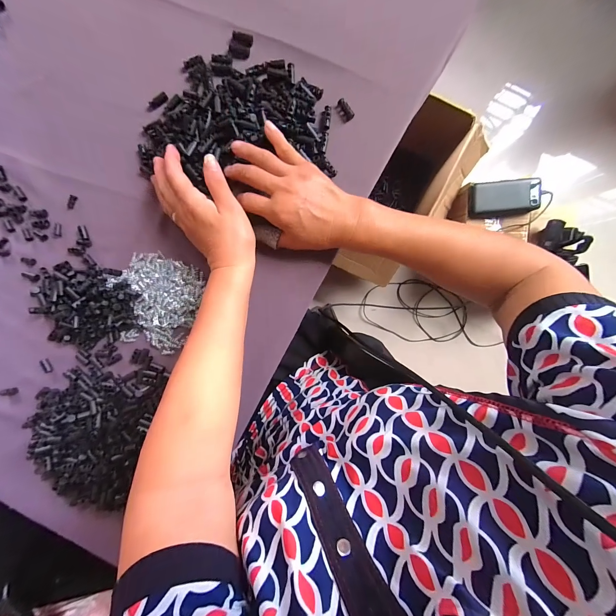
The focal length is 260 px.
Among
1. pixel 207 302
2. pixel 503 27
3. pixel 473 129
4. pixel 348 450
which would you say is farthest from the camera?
pixel 503 27

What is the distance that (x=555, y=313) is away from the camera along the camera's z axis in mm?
215

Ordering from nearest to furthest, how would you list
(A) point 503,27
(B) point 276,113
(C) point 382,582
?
1. (C) point 382,582
2. (B) point 276,113
3. (A) point 503,27

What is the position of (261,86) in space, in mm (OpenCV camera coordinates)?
(-57, -268, 317)

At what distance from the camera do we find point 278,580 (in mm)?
179

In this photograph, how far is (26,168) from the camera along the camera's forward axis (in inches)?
13.55

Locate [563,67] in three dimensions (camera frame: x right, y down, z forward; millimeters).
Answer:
(1178, -1112, 1209)

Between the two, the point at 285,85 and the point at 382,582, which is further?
the point at 285,85

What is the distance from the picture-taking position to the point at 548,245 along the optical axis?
2.049 ft

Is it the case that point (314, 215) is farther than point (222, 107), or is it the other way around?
point (222, 107)

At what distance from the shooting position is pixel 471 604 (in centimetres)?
13.9

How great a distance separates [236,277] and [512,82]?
2.07 metres

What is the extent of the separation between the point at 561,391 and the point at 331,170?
0.996 feet

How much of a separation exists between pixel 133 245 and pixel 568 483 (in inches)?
18.24

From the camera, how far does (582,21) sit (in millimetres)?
1129

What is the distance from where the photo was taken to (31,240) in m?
0.35

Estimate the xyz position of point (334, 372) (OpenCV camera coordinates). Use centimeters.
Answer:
(4.3, 10.3, 42.0)

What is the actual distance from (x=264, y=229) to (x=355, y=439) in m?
0.24

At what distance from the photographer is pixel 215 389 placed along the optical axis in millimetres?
254

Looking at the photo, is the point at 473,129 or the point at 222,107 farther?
the point at 473,129

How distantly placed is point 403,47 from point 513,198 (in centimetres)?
45.9

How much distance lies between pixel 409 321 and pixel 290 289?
0.65m

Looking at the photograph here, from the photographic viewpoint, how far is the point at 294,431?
33.4cm
